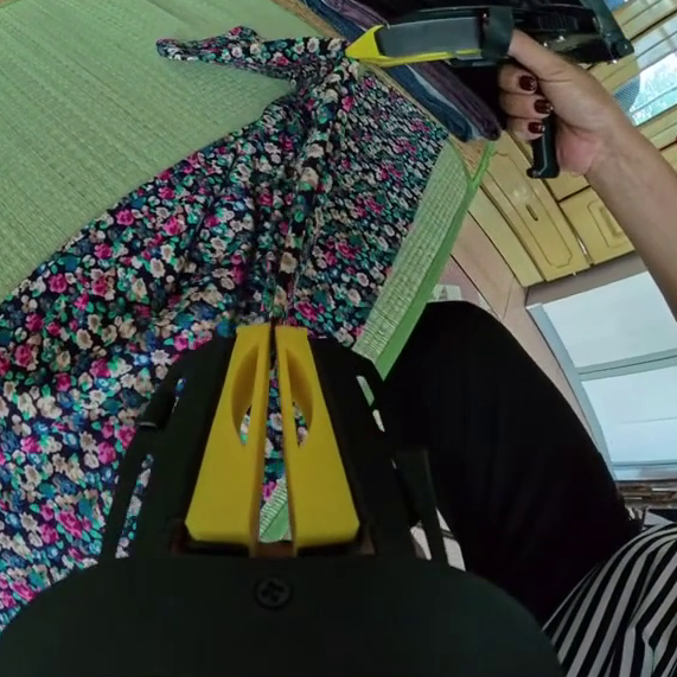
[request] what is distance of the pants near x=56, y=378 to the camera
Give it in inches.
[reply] 8.0 in from the camera.
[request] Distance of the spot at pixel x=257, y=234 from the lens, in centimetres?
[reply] It's 32.2 cm away.
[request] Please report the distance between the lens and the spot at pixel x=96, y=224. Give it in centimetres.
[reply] It's 24.8 cm away.
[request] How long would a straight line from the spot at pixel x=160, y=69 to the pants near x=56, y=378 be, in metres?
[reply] About 0.399 m, straight-line.
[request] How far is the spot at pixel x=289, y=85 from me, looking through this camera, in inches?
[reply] Close to 15.6 in.
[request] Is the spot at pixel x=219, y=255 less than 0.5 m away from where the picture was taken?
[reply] Yes
